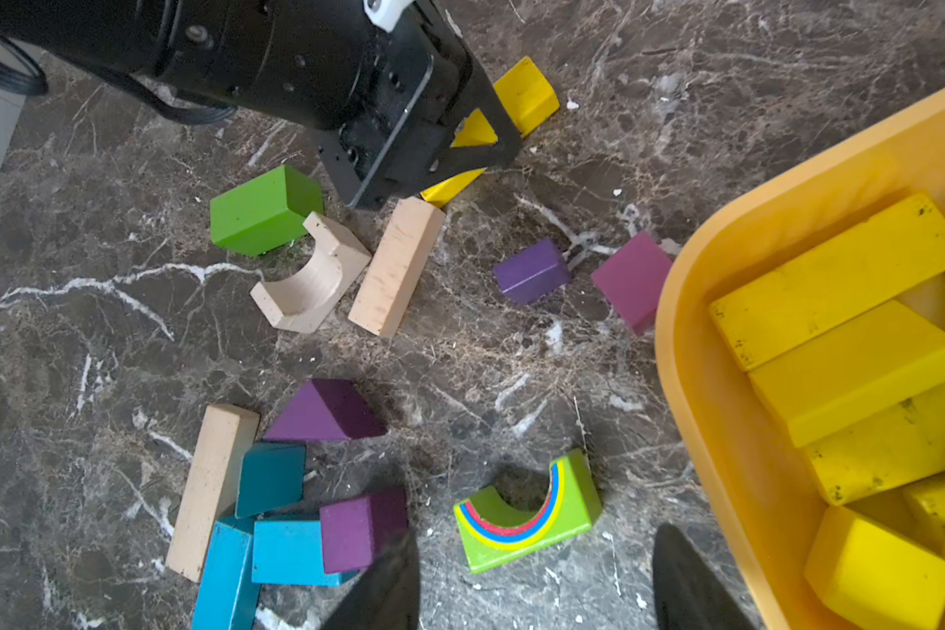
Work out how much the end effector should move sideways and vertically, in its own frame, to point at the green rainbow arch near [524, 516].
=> 0.01 metres to the left / 0.08 metres down
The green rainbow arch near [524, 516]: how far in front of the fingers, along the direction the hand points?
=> 0.07 metres
